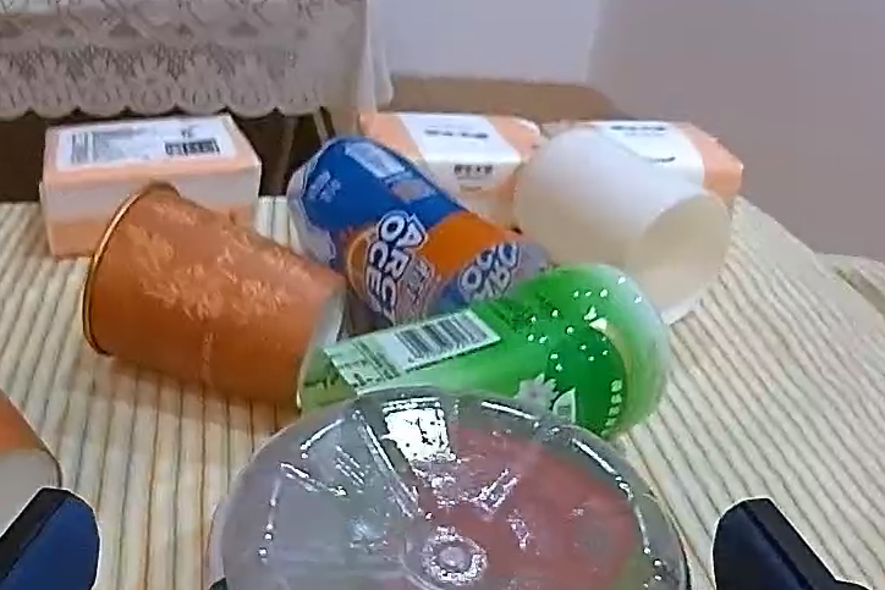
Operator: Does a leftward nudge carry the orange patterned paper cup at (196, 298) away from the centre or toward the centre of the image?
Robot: Away from the centre
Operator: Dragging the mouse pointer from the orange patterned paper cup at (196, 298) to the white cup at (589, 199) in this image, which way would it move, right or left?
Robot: Right
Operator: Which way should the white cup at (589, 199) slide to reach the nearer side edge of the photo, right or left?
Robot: Right
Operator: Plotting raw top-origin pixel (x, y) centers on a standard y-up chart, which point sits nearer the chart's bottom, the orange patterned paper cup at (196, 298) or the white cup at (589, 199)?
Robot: The white cup
